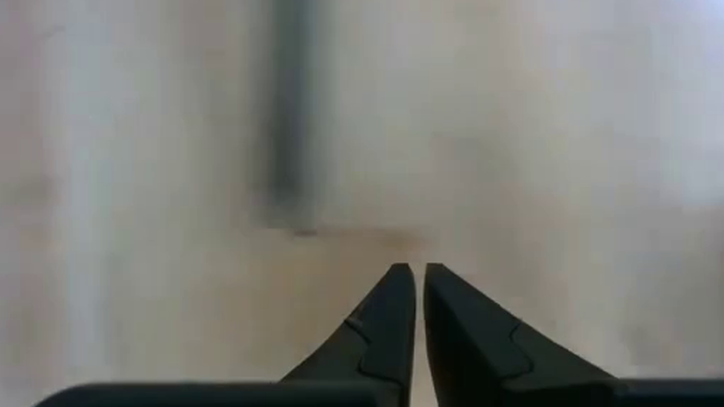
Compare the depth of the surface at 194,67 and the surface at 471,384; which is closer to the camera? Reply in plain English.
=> Should be the surface at 471,384.
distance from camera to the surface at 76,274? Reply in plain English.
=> Roughly 105mm.
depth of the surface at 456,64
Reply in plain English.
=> I'd estimate 121mm.
